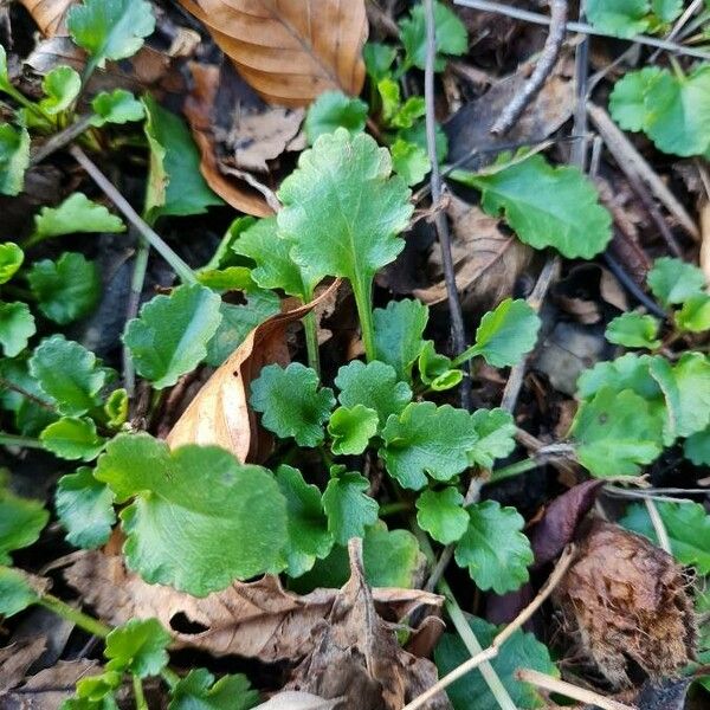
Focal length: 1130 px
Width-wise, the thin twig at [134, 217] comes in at 0.003 metres.
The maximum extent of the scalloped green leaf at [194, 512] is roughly 0.039 metres.
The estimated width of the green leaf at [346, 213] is 0.028 metres.
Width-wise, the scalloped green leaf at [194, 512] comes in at 0.028 metres.
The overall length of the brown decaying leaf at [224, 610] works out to 0.074 metres.
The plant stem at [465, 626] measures 0.003 metres across.
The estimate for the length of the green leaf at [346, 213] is 0.049 metres.
